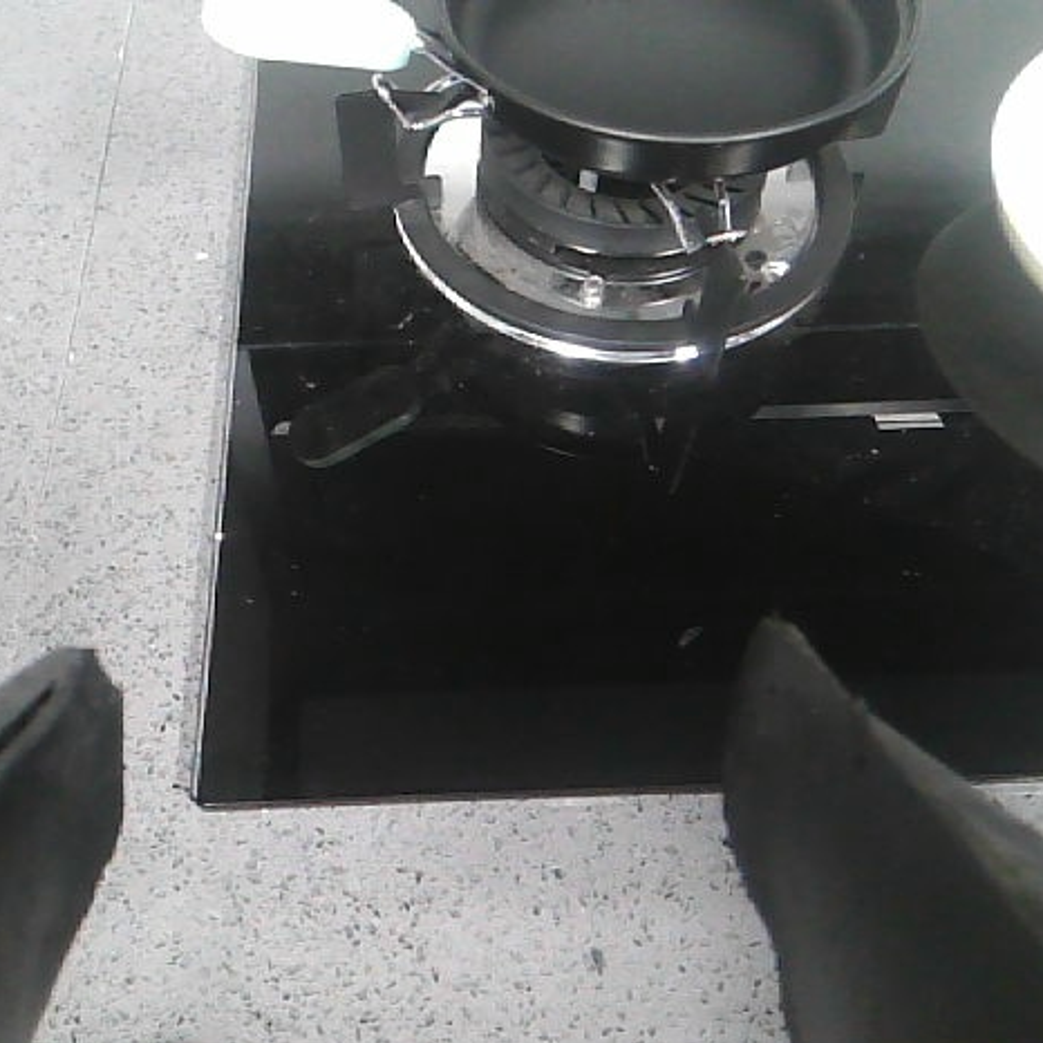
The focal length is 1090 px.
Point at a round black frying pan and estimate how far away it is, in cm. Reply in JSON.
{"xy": [647, 90], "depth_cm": 36.5}
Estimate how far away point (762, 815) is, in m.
0.11
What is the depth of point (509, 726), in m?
0.32
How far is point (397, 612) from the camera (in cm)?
34.0
